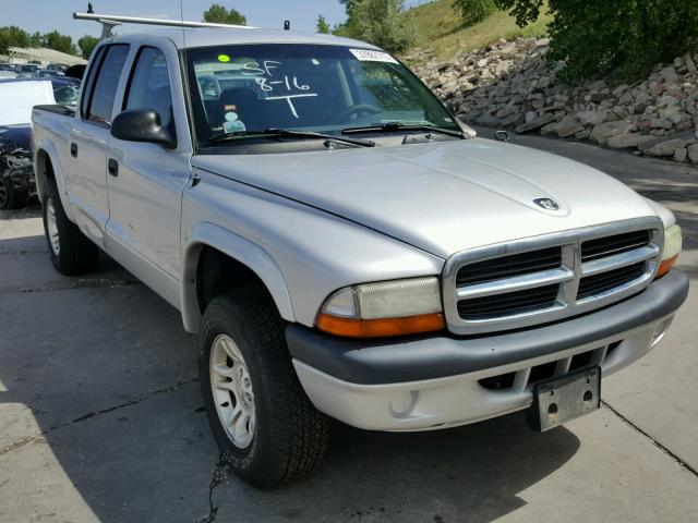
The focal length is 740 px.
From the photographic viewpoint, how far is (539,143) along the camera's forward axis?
14.1 meters

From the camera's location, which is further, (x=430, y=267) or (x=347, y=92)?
(x=347, y=92)

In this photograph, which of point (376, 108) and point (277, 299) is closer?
point (277, 299)

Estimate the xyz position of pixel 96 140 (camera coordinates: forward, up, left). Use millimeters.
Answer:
(4676, 764, 1586)

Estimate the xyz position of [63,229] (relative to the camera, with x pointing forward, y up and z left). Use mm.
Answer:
(5820, 252, 2230)

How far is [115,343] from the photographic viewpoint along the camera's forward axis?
15.6 feet

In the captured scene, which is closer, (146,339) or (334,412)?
(334,412)

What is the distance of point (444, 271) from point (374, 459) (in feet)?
4.03

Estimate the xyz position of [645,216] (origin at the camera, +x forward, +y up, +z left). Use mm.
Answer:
(3021, 184, -1202)

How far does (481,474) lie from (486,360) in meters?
0.92

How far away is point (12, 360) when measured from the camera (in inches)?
179

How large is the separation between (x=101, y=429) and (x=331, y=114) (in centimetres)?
195

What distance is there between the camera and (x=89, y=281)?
19.9 feet

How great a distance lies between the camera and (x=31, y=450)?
3.46 m

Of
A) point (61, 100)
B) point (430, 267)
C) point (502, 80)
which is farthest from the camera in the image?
point (502, 80)

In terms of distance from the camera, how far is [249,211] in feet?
9.64

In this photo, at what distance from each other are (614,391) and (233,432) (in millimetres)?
2068

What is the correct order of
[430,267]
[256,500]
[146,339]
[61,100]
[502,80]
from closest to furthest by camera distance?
1. [430,267]
2. [256,500]
3. [146,339]
4. [61,100]
5. [502,80]

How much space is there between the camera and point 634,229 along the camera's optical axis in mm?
2951

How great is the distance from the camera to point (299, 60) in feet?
13.3

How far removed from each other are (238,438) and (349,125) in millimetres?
1666

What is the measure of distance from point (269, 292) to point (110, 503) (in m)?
1.12

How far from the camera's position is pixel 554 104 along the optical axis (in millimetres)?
16031
